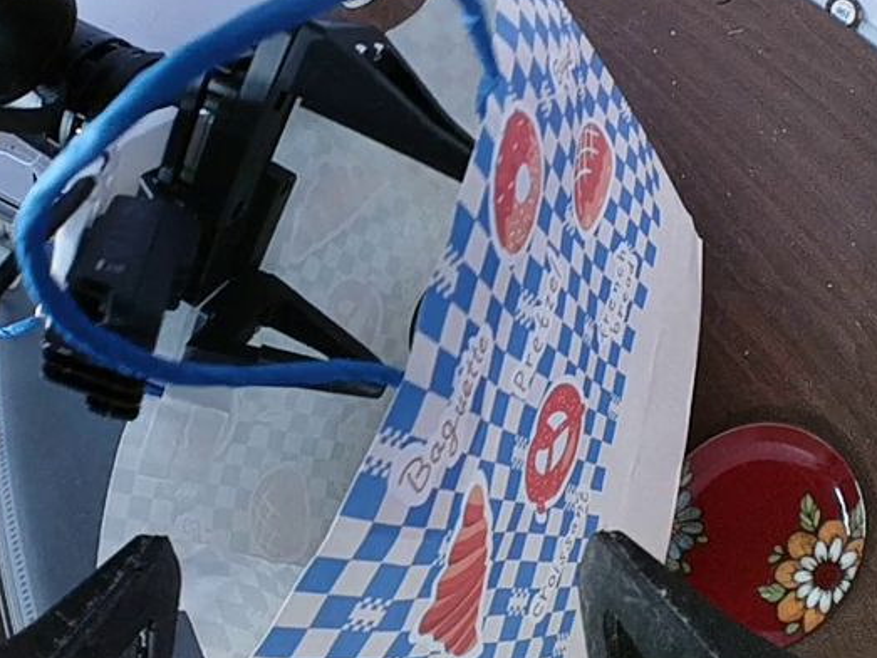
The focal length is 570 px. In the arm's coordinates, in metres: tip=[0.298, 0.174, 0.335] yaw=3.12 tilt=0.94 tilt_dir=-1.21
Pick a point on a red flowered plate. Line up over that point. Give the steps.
Red flowered plate: pixel (772, 517)
Spot straight below the gripper: (589, 517)
Gap right in the picture: about 0.128 m
Gap up in the picture: about -0.021 m
Picture right, in the arm's axes = (cos(yaw), sin(yaw)) = (cos(3.12), sin(3.12)) = (-1.000, 0.022)
Picture up, in the arm's axes = (-sin(yaw), cos(yaw)) = (-0.022, -1.000)
Move = gap right * picture right + gap up * picture up = 0.128 * (-1.000, 0.022) + (-0.021) * (-0.022, -1.000) = (-0.128, 0.024) m
Goal = tip + move = (0.298, 0.174) + (-0.128, 0.024) = (0.170, 0.198) m
Length of the move = sqrt((-0.128)^2 + 0.024^2) = 0.130 m
Lined up to begin with (within 0.02 m)? 0.130 >= 0.02, so no
